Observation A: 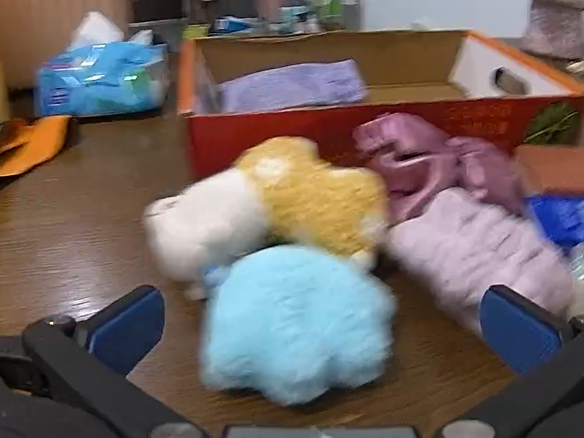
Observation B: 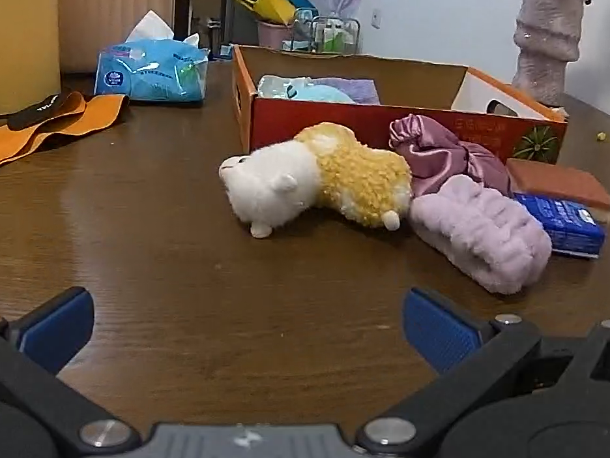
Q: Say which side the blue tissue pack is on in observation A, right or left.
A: left
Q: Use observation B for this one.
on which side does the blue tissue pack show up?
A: left
